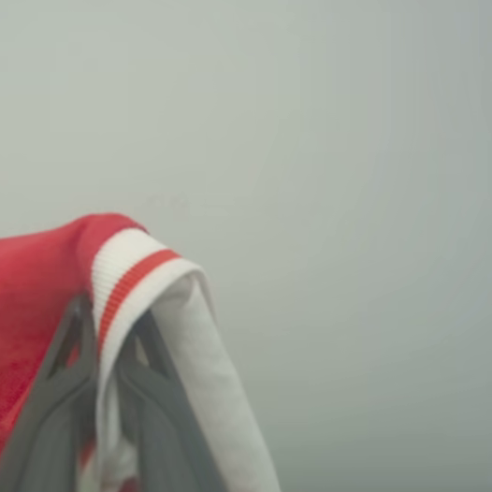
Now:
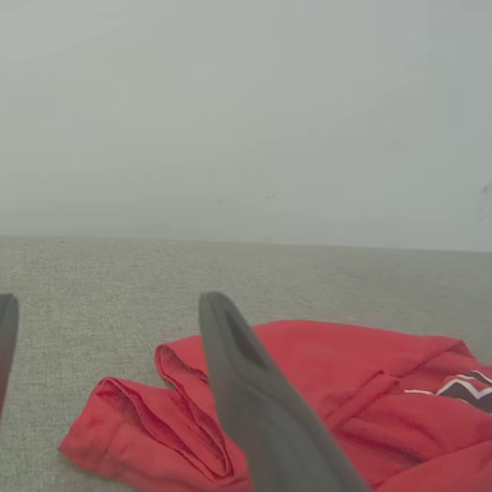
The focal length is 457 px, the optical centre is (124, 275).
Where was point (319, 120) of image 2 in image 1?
out of view
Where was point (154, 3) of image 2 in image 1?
[341, 265]
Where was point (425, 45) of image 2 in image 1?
out of view
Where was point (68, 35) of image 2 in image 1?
[260, 291]
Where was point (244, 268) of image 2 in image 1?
out of view
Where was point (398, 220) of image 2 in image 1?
out of view
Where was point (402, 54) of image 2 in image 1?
out of view
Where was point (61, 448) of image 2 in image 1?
out of view
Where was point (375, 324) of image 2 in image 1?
out of view
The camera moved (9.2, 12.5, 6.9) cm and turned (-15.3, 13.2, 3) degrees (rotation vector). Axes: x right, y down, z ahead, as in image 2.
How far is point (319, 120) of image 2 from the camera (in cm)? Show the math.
In image 1: out of view, so can't triangulate
Depth by eye ≈ 59.0 cm
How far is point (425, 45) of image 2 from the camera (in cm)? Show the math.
In image 1: out of view, so can't triangulate
Depth by eye ≈ 55.8 cm
